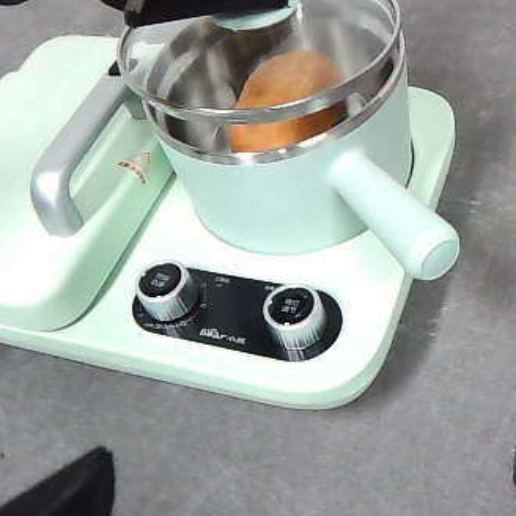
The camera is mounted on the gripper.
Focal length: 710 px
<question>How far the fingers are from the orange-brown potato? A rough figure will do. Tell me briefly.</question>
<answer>Distance from the claw tips to the orange-brown potato is estimated at 13 inches.</answer>
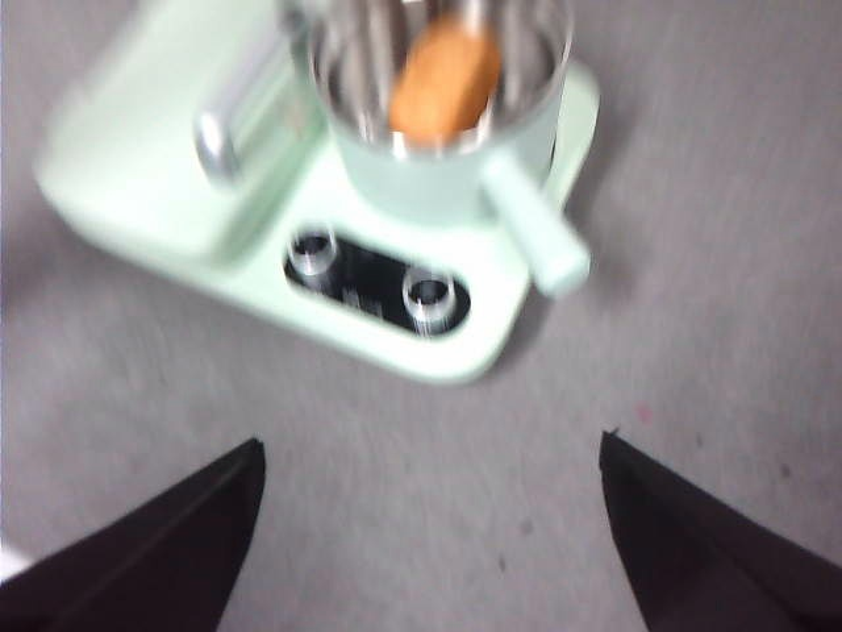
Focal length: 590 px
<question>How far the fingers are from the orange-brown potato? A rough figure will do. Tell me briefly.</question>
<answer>Distance from the claw tips to the orange-brown potato is estimated at 11 inches.</answer>
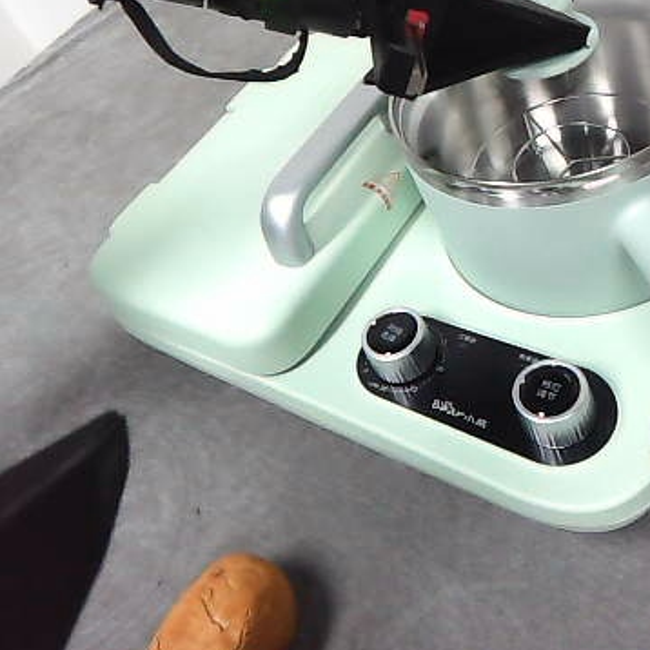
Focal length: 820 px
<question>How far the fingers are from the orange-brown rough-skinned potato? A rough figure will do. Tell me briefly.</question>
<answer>Distance from the claw tips to the orange-brown rough-skinned potato is estimated at 11 inches.</answer>
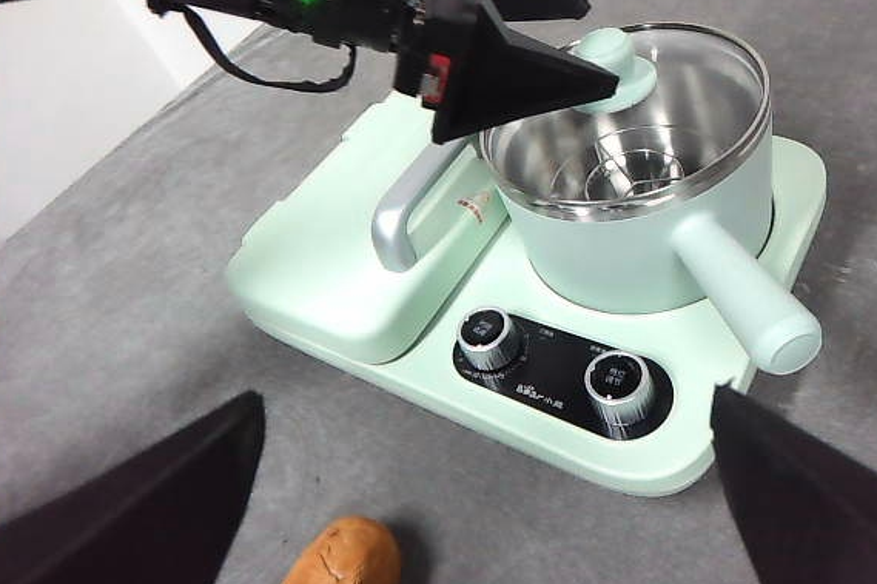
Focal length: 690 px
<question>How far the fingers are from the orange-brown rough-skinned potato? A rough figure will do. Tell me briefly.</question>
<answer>Distance from the claw tips to the orange-brown rough-skinned potato is estimated at 11 inches.</answer>
